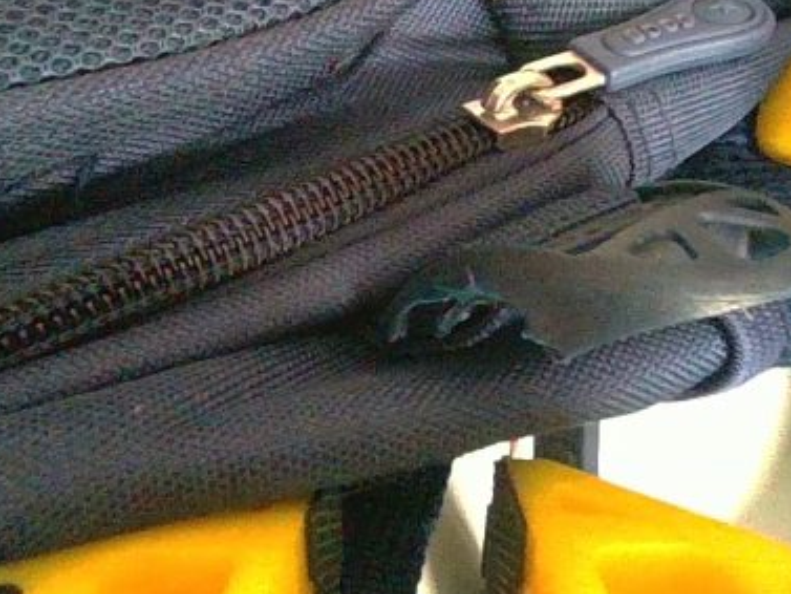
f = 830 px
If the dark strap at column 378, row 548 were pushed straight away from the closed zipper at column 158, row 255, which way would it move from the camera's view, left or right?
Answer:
right
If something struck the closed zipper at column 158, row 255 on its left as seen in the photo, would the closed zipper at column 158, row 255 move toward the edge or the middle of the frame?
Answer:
the middle
